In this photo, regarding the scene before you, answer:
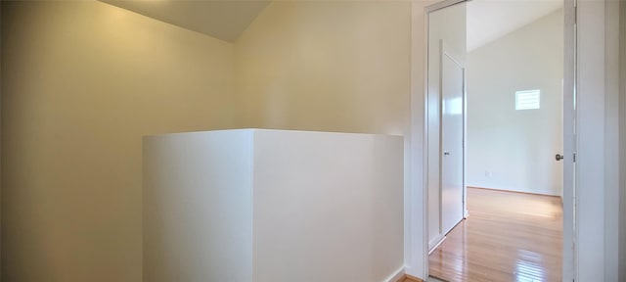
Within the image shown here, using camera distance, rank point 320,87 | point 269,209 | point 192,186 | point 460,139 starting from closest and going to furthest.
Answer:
point 269,209, point 192,186, point 320,87, point 460,139

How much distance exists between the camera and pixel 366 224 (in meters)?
1.65

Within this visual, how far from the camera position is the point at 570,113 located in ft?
4.91

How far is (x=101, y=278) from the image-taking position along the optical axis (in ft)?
6.70

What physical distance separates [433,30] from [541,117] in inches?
149

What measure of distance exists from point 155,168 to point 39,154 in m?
0.88

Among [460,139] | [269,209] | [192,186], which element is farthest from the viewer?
[460,139]

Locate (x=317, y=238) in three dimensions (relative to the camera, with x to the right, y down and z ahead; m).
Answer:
(0.02, 0.49, 1.33)

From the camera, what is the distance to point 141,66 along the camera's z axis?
231 cm

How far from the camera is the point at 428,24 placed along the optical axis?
1.93 meters

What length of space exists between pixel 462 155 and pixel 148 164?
11.0 ft

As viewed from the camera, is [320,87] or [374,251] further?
[320,87]

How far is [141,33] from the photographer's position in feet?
7.57

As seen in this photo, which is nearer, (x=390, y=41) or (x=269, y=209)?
(x=269, y=209)

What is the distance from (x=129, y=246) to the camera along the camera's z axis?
7.22 feet

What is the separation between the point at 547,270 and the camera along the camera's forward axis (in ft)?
6.64

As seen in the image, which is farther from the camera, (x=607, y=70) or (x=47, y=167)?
(x=47, y=167)

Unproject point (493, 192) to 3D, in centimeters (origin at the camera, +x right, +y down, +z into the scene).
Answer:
(341, 97, 503)

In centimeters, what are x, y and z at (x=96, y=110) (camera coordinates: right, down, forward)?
(-167, -24, 205)

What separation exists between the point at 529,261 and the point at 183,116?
3.31 meters

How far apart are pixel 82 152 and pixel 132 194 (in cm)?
48

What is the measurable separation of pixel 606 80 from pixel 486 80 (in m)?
4.47

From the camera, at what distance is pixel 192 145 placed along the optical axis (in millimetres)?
1388
